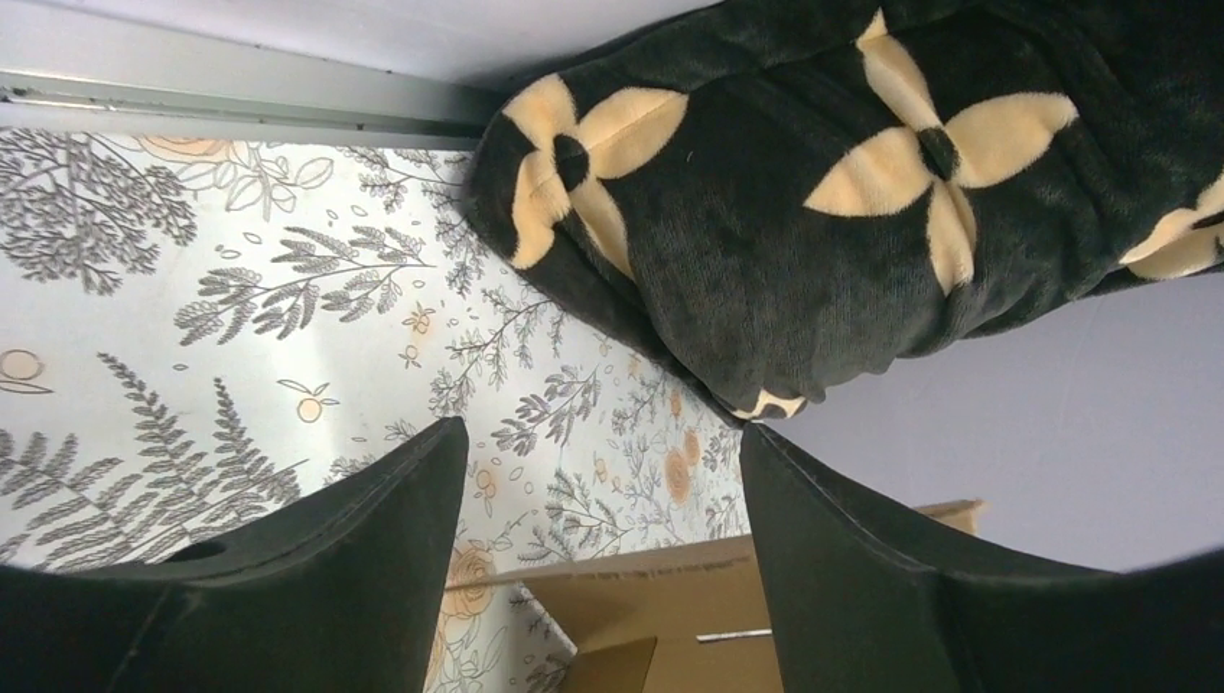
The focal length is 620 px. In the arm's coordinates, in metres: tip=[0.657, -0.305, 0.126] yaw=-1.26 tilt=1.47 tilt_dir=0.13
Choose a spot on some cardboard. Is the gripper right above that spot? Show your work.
Cardboard: at (660, 612)
Spot straight below the gripper: (309, 493)
Offset right in the image ≈ 0.122 m
Offset up in the image ≈ -0.029 m
Image right, in the arm's axes = (cos(yaw), sin(yaw)) = (cos(-1.26), sin(-1.26)) = (0.306, -0.952)
Image up, in the arm's axes = (-sin(yaw), cos(yaw)) = (0.952, 0.306)
Move = offset right × image right + offset up × image up = 0.122 × (0.306, -0.952) + (-0.029) × (0.952, 0.306) = (0.010, -0.125) m
New position = tip + move = (0.657, -0.305) + (0.010, -0.125) = (0.667, -0.430) m
Distance to move = √(0.010² + (-0.125)²) = 0.125 m
Lined up (within 0.02 m)? 0.125 ≥ 0.02, so no
